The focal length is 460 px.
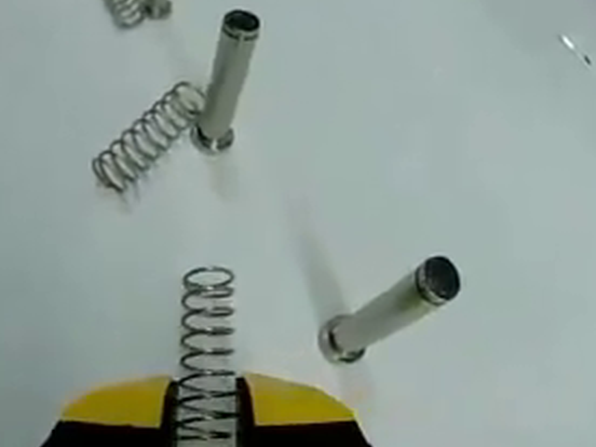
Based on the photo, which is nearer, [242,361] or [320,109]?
[242,361]

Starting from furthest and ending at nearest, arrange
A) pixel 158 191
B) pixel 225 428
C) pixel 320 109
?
pixel 320 109 → pixel 158 191 → pixel 225 428

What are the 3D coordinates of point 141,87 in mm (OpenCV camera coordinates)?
(-63, -56, 175)

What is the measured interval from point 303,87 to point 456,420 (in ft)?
0.51

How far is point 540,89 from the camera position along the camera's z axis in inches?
11.42

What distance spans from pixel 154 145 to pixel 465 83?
18.9cm

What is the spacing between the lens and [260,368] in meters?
0.14

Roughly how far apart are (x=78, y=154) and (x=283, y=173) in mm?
78

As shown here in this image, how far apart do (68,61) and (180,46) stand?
0.171 ft

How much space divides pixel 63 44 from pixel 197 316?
0.14 m

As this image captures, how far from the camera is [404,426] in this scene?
0.14 m

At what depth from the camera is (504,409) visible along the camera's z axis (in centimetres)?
15.8

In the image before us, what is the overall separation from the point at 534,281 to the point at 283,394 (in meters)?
0.15

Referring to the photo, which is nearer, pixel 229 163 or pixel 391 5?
pixel 229 163

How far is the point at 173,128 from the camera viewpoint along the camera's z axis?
0.552 ft

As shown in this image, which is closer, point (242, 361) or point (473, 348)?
point (242, 361)

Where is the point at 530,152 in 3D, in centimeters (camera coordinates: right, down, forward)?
(13.9, -3.7, 24.3)

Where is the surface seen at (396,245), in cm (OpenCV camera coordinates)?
(3.9, 0.9, 17.7)

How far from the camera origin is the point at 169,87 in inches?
7.08

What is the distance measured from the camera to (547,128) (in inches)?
10.43

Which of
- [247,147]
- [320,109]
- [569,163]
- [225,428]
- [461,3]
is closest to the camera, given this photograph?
[225,428]

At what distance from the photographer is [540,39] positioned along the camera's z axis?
0.34m

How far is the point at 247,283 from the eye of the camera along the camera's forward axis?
149mm
